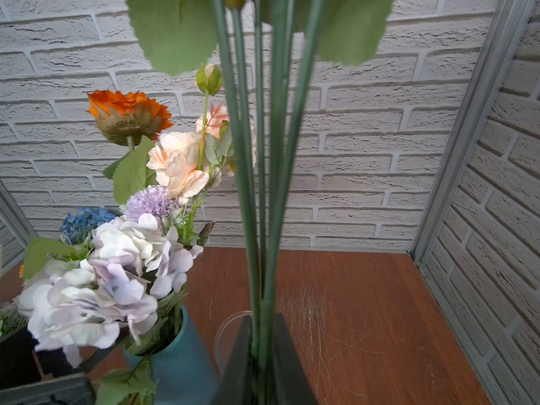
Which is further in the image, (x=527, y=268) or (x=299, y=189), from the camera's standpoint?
(x=299, y=189)

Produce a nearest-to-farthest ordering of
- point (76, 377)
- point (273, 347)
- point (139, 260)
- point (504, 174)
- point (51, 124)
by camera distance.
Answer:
point (273, 347) → point (76, 377) → point (139, 260) → point (504, 174) → point (51, 124)

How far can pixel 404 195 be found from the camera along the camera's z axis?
0.581 m

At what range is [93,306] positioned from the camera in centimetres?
17.8

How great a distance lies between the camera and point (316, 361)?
426 millimetres

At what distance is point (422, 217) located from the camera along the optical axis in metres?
0.602

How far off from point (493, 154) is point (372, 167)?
0.671 ft

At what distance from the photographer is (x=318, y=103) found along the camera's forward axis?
48.3 centimetres

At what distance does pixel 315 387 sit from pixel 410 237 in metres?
0.443

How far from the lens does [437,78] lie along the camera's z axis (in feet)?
1.461

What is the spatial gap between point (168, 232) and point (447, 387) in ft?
1.641

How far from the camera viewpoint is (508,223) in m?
0.404

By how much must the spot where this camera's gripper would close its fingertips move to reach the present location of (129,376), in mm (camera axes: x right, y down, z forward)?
(-117, 92, 100)

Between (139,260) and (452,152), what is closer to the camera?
(139,260)

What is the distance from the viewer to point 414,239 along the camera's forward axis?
642 mm

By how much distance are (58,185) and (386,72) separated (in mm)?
880

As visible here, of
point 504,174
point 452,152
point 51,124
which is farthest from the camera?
point 51,124

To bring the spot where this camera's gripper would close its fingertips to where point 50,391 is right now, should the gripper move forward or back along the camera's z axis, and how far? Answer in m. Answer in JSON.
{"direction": "forward", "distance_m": 0.023}

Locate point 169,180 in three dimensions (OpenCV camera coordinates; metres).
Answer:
(-0.103, -0.022, 0.230)

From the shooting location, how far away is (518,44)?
380 mm

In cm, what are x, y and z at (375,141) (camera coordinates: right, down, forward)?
(23.5, -12.9, 51.7)

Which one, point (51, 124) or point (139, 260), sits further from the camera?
point (51, 124)

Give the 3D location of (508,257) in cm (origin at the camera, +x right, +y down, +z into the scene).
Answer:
(40.4, 8.6, 40.5)

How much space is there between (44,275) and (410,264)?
69.0 cm

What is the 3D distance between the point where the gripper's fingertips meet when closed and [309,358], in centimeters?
40.8

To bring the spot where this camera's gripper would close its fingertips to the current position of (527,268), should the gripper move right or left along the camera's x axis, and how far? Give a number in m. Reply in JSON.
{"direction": "right", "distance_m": 0.407}

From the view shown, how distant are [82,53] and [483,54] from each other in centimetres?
77.0
